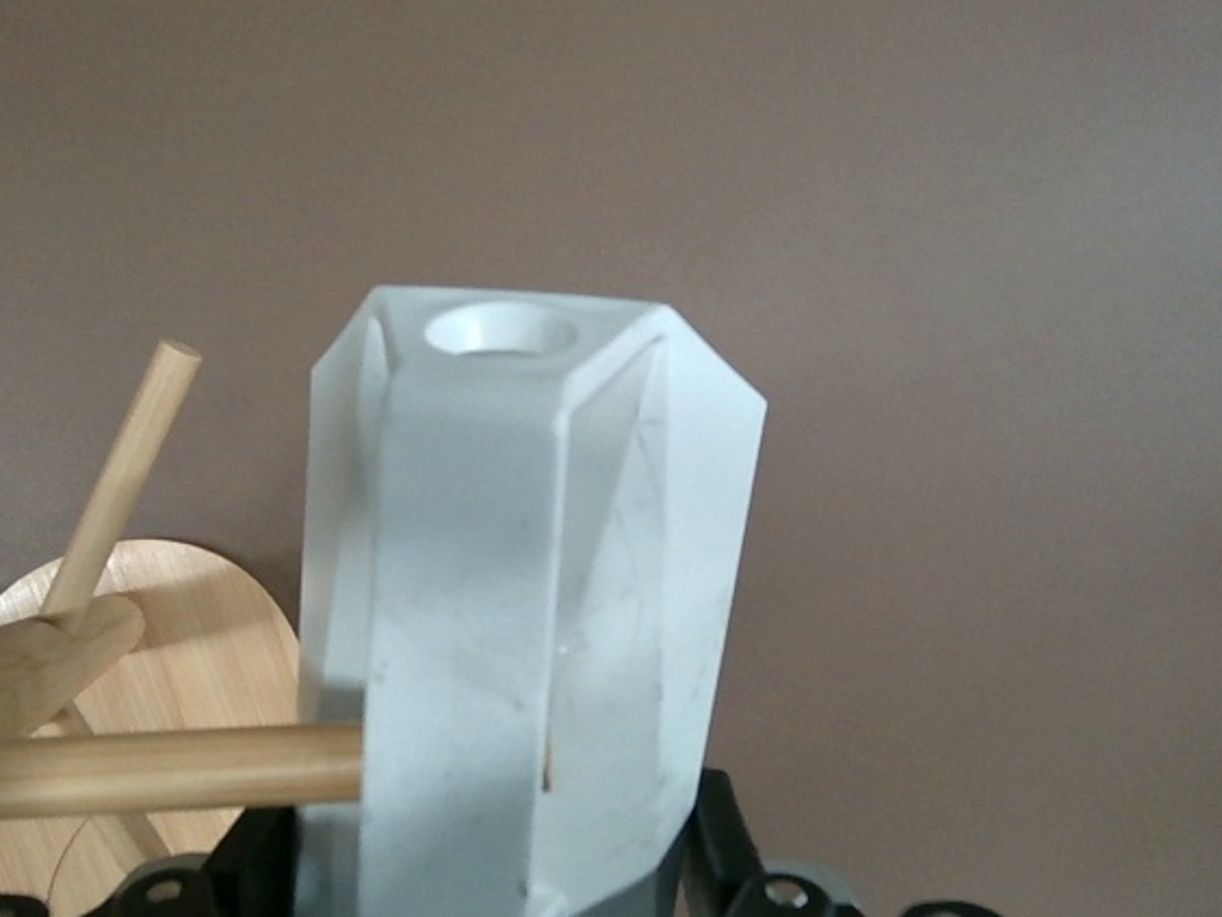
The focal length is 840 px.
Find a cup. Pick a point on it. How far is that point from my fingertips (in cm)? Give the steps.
Where the fingertips would meet: at (497, 836), depth ≈ 16.4 cm
Cup: at (536, 662), depth ≈ 10.0 cm
Forward = object depth − fingertip depth = 10.0 − 16.4 = -6.4 cm
Right of the fingertips ≈ 0.9 cm
Down from the fingertips ≈ -4.5 cm
Straight-line distance = √(forward² + right² + down²) = √((-6.4)² + 0.9² + (-4.5)²) = 7.9 cm
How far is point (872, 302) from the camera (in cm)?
47.3
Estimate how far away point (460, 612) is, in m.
0.10
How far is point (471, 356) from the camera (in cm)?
10.3
